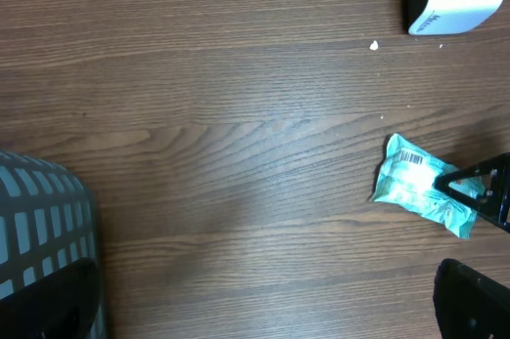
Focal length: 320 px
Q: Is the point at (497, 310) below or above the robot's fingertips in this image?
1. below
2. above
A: 1.
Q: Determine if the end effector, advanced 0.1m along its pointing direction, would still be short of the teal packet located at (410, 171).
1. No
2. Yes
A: 2.
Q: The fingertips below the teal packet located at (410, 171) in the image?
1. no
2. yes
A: 2.
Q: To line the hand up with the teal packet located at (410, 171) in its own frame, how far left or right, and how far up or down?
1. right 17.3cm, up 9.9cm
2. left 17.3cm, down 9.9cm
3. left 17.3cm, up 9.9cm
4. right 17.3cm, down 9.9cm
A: 4.
